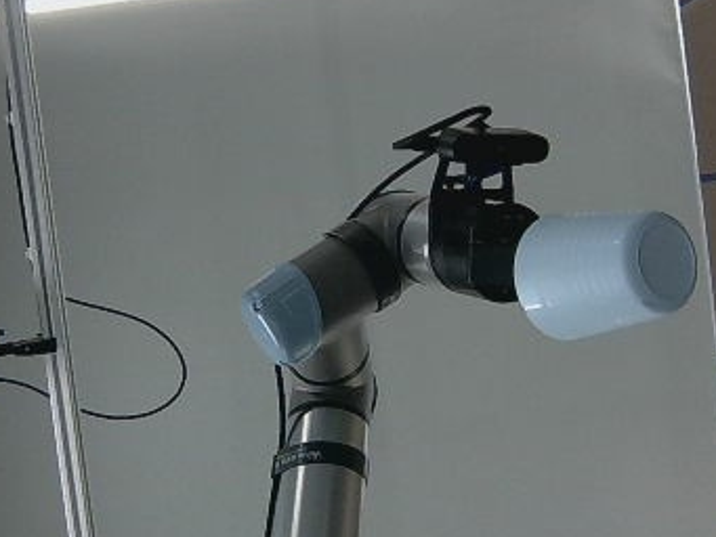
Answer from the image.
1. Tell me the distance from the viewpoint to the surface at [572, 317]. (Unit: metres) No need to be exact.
0.67 m
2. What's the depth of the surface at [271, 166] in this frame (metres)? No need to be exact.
2.48 m
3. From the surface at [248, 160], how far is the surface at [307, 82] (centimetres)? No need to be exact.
25 cm
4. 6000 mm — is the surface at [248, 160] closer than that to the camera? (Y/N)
Y
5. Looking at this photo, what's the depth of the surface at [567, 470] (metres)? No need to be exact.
2.48 m
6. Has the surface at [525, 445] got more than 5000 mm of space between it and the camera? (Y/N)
N
